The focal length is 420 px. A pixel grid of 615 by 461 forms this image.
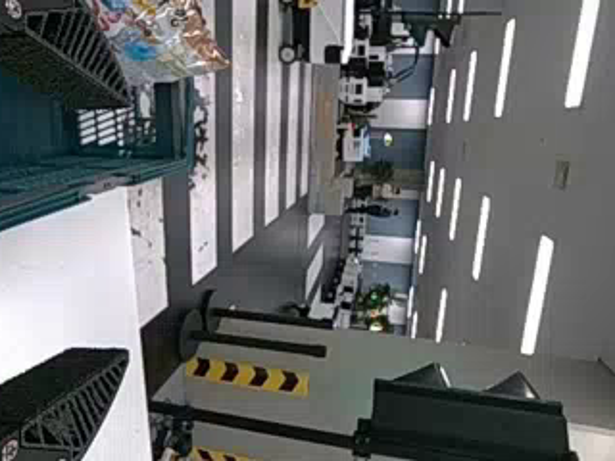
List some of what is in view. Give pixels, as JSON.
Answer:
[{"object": "crate", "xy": [60, 181]}]

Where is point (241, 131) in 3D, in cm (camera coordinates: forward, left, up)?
(331.7, 53.6, 79.4)

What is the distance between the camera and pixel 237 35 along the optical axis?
305.5cm

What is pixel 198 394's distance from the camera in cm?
266.7

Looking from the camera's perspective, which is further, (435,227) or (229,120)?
(435,227)

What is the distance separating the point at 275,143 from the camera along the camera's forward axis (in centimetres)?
437.3

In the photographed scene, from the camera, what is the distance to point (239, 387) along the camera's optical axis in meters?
2.615

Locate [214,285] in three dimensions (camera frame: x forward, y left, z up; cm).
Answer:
(303.3, 68.8, -40.3)

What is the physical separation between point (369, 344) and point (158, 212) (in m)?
1.755

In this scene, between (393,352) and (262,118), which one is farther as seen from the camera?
(262,118)

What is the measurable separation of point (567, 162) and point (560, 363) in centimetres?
177.4

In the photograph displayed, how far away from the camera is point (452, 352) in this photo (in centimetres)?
294.9

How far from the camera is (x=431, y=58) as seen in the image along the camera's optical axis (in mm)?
13161

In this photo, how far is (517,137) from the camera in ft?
16.564

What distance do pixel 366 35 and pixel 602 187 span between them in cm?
656.9

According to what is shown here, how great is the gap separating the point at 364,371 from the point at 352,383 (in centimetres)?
15.5

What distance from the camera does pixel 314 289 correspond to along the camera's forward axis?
27.243 feet
